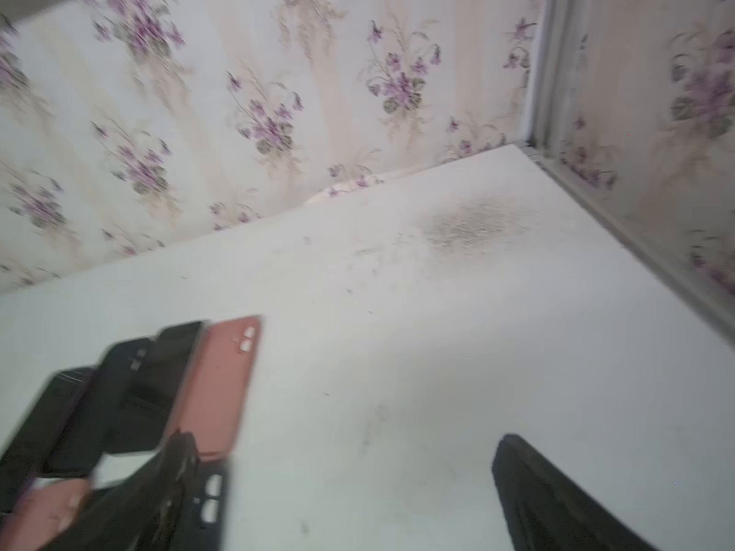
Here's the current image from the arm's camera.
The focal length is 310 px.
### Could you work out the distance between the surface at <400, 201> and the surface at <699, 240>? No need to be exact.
34 cm.

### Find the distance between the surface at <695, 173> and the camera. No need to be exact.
35 cm.

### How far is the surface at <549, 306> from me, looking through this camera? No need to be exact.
32 cm.

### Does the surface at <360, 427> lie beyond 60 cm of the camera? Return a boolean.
False

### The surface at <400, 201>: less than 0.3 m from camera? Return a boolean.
False

